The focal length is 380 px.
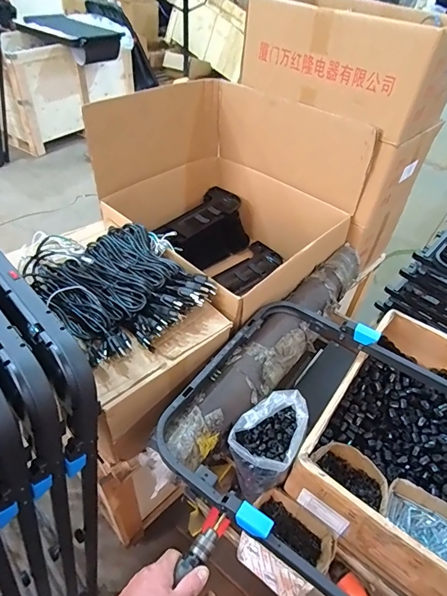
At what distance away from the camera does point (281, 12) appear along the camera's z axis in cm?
100.4

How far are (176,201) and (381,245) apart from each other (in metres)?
0.776

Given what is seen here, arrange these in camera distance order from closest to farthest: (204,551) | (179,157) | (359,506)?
(204,551) → (359,506) → (179,157)

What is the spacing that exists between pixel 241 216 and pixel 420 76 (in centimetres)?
72.2

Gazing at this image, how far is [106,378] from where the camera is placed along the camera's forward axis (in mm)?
753

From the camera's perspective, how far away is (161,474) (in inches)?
27.81

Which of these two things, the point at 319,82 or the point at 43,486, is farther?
the point at 319,82

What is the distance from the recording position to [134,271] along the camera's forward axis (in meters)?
0.909

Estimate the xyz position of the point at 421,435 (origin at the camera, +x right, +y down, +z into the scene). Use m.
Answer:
(0.468, 0.326, 0.912)

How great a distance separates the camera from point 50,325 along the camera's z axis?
26.09 inches

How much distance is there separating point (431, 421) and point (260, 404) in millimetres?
446

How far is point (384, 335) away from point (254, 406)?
475 mm

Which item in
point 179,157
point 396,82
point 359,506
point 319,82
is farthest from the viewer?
point 179,157

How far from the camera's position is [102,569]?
122.3 centimetres

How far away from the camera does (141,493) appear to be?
4.241 ft

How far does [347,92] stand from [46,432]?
1.047 m

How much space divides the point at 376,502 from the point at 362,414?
8.03 inches

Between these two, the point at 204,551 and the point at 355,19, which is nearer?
the point at 204,551

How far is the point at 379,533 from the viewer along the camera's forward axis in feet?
2.195

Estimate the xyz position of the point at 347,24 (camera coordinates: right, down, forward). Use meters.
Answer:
(0.296, -0.651, 0.916)

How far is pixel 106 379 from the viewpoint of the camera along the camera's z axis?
0.750m

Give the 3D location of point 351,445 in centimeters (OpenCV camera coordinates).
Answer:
(28.4, 32.7, 85.4)

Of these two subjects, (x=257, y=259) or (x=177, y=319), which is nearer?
(x=177, y=319)
